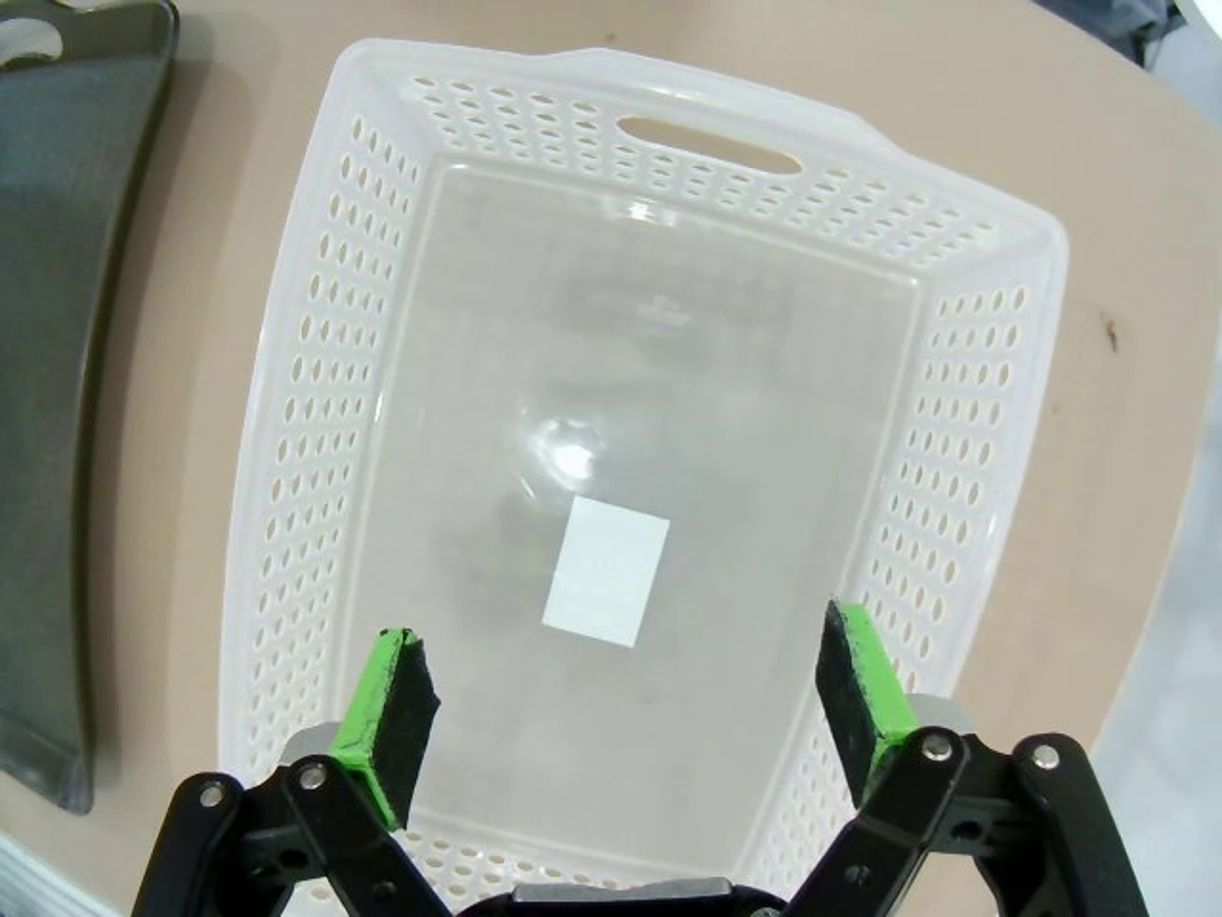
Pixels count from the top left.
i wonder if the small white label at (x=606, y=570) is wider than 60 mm no
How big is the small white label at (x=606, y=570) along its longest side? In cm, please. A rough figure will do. 5 cm
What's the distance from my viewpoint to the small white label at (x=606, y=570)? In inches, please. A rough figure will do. 10 in
